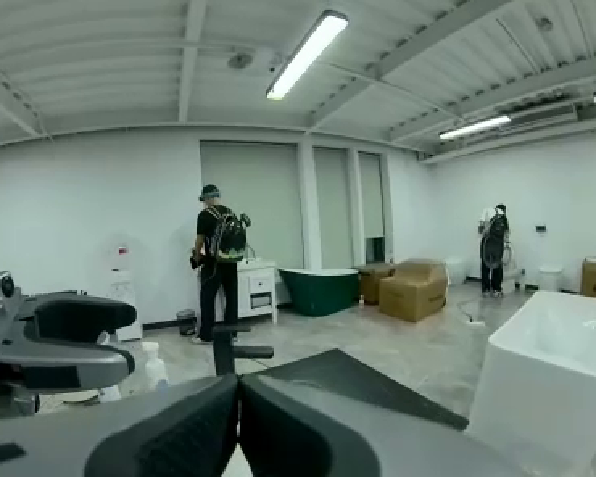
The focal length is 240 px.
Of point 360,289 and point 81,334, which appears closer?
point 81,334

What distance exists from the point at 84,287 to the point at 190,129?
2719mm

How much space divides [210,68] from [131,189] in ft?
6.077

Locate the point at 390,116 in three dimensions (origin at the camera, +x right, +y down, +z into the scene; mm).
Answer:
(1634, -2056, 4023)

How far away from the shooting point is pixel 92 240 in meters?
2.494

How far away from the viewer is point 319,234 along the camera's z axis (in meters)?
4.105

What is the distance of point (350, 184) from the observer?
4.631 meters

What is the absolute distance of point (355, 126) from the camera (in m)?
4.250

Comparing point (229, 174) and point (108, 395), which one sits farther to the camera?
point (229, 174)

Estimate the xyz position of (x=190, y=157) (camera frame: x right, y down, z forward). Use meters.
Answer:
(-1.472, -1.190, 3.157)

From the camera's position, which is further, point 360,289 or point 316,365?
point 360,289

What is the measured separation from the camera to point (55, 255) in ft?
7.320

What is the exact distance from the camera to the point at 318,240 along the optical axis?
4087 millimetres

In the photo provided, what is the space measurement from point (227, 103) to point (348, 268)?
3.207 meters

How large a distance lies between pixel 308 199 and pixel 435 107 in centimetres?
233.4

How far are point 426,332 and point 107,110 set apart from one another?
488.7cm

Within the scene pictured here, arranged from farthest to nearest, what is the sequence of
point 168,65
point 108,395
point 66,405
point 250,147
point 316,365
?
1. point 250,147
2. point 168,65
3. point 66,405
4. point 316,365
5. point 108,395

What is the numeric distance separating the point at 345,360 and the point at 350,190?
4162 millimetres

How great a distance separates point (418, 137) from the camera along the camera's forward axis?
487.2cm

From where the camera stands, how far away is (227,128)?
342.2cm

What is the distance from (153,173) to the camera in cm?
291.2

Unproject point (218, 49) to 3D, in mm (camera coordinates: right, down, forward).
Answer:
(-574, -1596, 1692)

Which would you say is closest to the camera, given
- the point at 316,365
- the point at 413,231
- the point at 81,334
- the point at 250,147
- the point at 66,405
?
the point at 81,334
